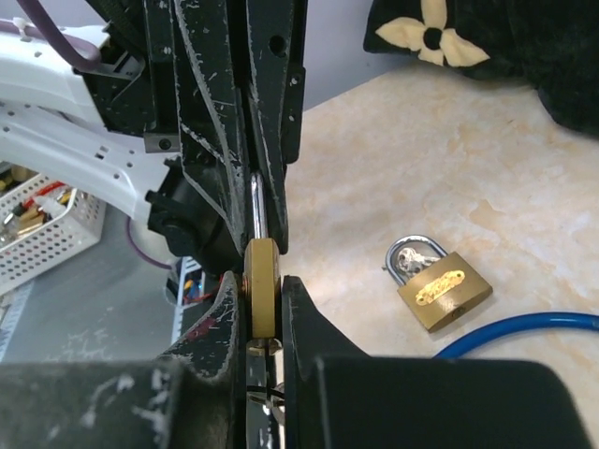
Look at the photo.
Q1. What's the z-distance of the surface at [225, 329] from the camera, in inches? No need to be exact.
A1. 4

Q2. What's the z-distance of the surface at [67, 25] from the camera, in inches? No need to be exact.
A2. 23

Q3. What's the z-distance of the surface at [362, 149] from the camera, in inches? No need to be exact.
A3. 22

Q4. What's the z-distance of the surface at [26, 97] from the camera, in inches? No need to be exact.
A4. 12

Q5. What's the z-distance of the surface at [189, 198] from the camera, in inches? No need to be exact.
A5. 16

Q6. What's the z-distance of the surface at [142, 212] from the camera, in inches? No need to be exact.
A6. 16

